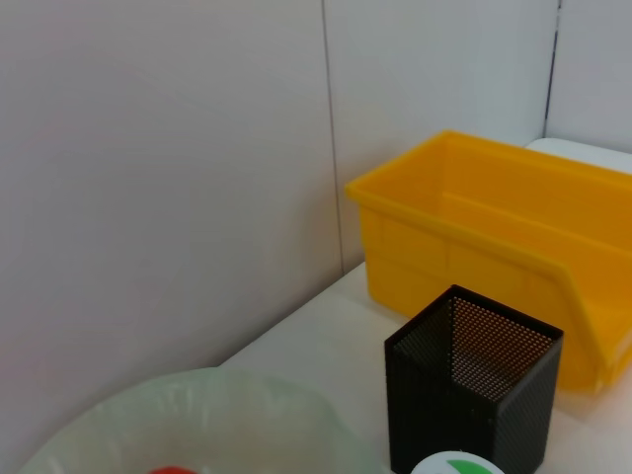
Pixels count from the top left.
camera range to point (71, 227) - 36.8 cm
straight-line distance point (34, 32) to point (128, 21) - 5.6 cm
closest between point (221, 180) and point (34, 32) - point (34, 32)
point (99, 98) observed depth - 35.5 cm
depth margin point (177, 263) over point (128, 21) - 8.4 cm
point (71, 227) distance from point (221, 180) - 11.6 cm
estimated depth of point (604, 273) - 48.9 cm
